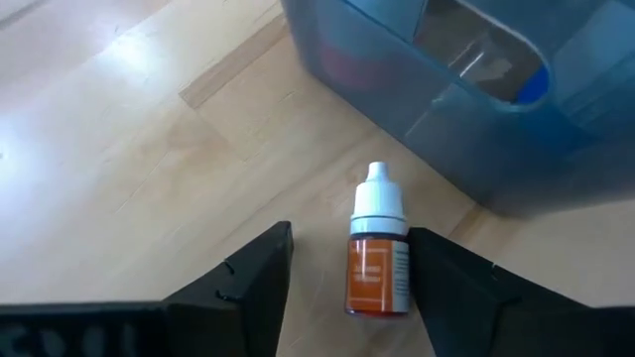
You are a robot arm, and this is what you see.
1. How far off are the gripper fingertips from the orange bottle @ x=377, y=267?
1.7 cm
